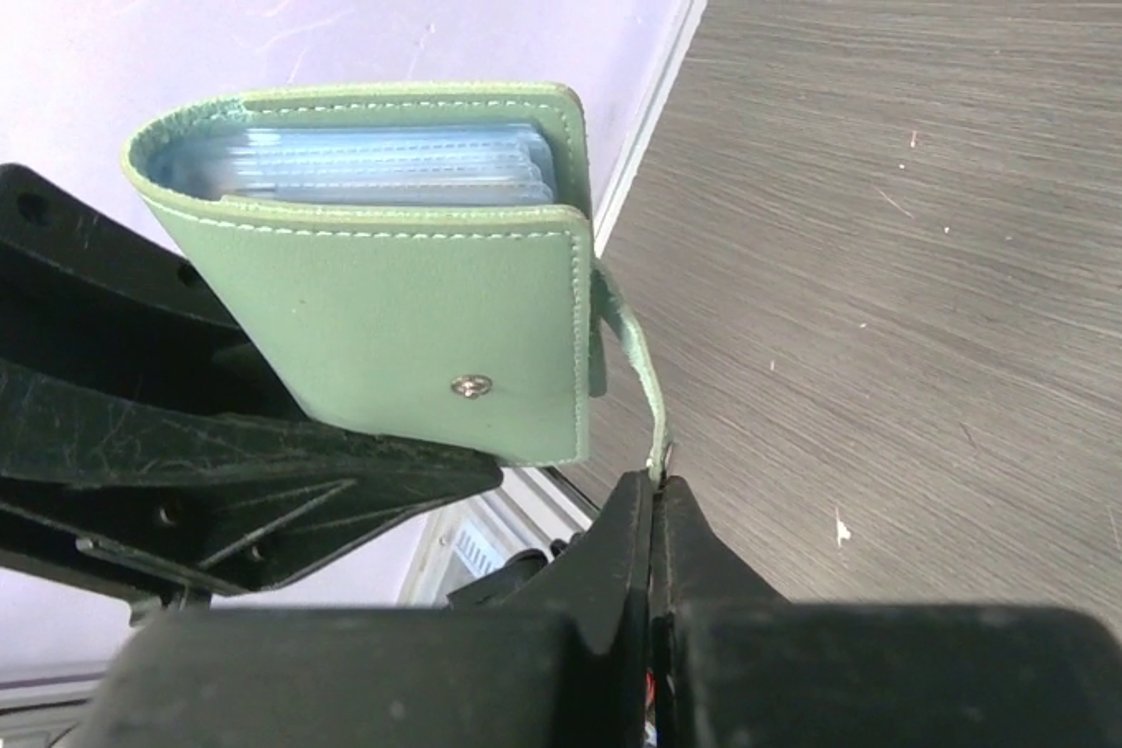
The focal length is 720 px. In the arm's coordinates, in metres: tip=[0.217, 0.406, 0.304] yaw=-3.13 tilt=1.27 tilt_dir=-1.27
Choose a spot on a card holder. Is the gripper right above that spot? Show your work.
Card holder: pixel (403, 321)
Where the gripper would land: (1054, 559)
Error right in the image ≈ -0.021 m
Error up in the image ≈ 0.029 m
Image right, in the arm's axes = (cos(yaw), sin(yaw)) = (cos(-3.13), sin(-3.13)) = (-1.000, -0.012)
Image up, in the arm's axes = (-sin(yaw), cos(yaw)) = (0.012, -1.000)
Move = error right * image right + error up * image up = -0.021 * (-1.000, -0.012) + 0.029 * (0.012, -1.000) = (0.021, -0.029) m
Target = tip + move = (0.217, 0.406) + (0.021, -0.029) = (0.238, 0.377) m
Length of the move = sqrt(0.021^2 + (-0.029)^2) = 0.036 m
Lined up (within 0.02 m)? 0.036 >= 0.02, so no
